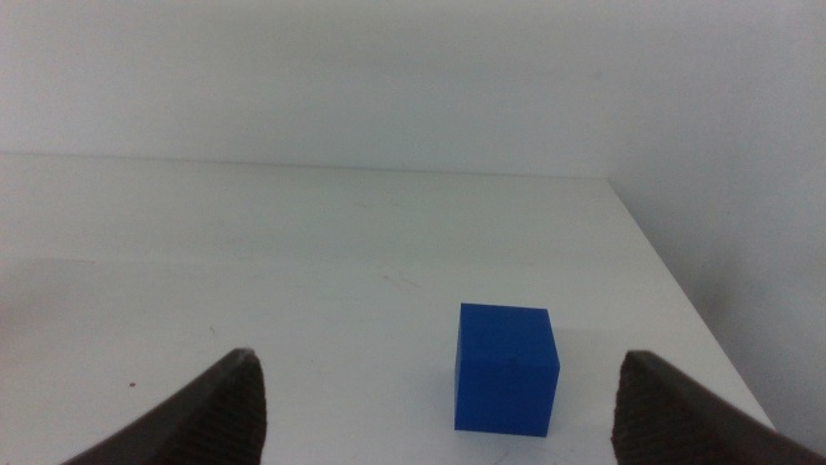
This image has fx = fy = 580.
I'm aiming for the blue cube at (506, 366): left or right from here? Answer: right
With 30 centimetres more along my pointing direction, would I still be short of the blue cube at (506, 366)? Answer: No
